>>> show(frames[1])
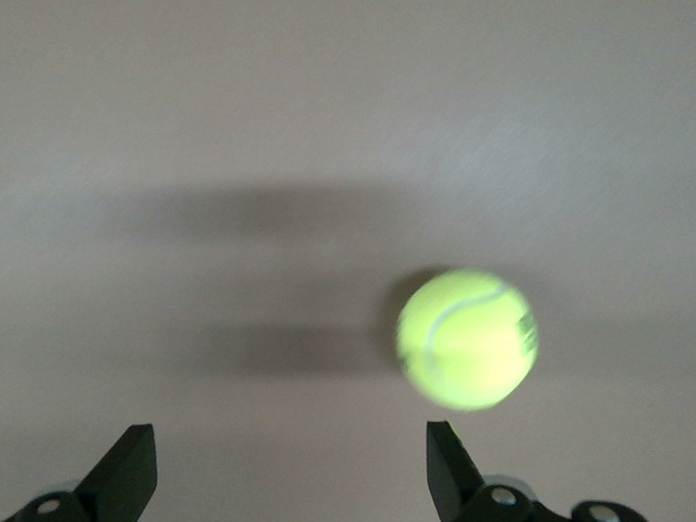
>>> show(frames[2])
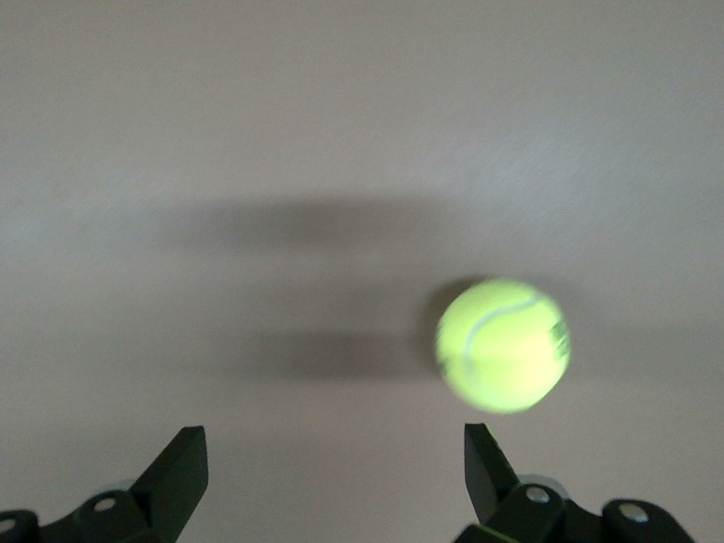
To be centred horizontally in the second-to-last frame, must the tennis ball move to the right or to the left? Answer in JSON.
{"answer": "left"}
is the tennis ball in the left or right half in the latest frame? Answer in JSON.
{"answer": "right"}
